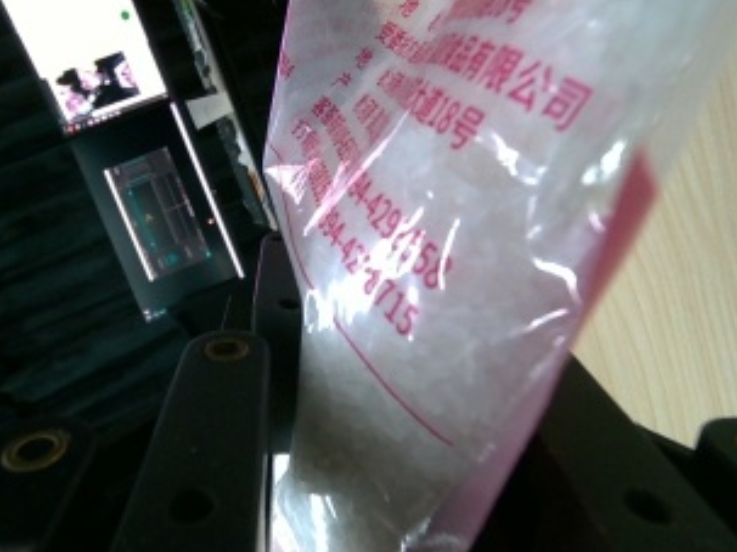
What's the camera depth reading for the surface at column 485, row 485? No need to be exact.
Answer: 0.07 m.
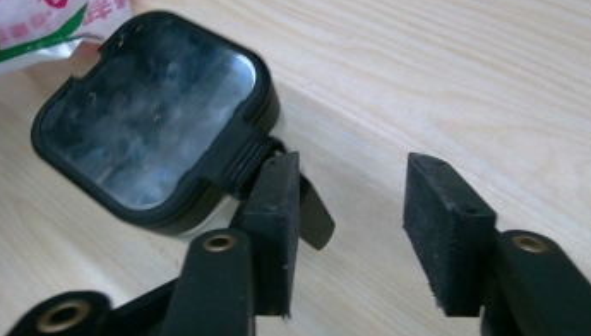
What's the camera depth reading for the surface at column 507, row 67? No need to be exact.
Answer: 0.21 m.
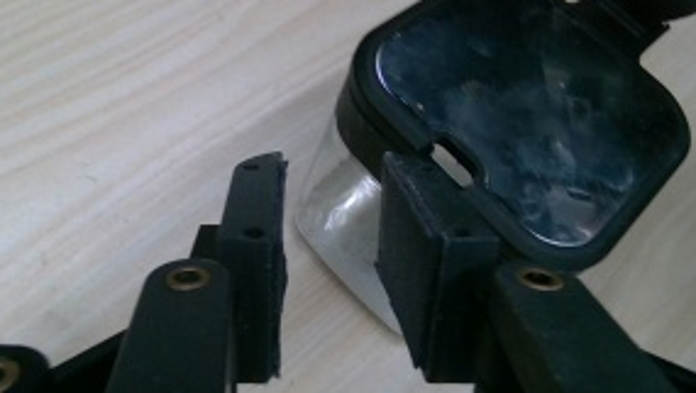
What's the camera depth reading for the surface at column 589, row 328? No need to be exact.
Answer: 0.07 m.
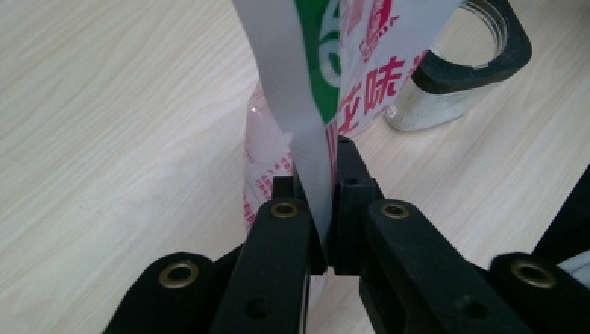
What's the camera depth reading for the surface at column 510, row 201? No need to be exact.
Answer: 0.25 m.
